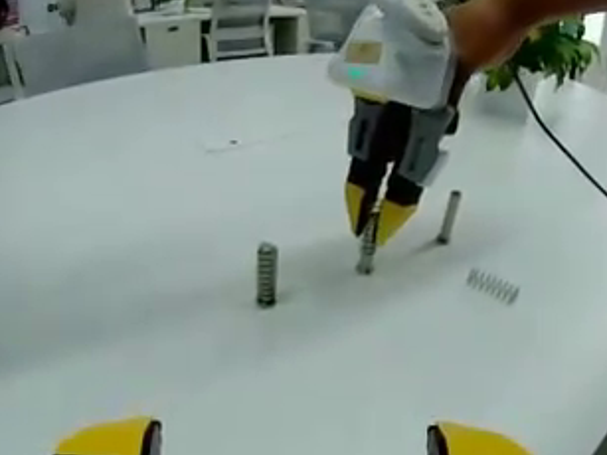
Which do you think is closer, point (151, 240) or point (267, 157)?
point (151, 240)

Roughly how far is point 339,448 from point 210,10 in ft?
10.402

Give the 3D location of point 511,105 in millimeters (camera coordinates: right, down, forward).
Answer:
(478, -283, 852)

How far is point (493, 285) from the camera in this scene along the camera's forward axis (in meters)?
0.369

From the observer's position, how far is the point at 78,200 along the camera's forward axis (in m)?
0.464

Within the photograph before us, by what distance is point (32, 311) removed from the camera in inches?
12.03

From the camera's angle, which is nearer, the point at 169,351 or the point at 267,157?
the point at 169,351

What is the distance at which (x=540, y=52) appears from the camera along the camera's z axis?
0.743 meters

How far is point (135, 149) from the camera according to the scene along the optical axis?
0.595 m

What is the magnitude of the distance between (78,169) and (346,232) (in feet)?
1.291

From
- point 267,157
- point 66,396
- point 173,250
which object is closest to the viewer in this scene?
point 66,396

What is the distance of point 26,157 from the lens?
0.574 metres

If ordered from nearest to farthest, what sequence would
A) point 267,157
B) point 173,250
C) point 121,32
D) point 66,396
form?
point 66,396 → point 173,250 → point 267,157 → point 121,32

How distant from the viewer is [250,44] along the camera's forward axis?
298.7 centimetres

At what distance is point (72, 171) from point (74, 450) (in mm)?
549

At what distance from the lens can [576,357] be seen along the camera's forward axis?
293mm

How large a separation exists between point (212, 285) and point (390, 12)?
0.844 ft

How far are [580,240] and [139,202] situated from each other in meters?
0.547

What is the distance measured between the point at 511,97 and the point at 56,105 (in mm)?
1038

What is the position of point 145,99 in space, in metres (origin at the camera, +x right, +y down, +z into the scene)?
(-0.336, -0.273, 0.818)

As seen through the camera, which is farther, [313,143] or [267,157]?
[313,143]

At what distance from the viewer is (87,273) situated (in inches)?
13.92

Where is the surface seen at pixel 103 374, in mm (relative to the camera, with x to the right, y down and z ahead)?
(-144, 106, 264)
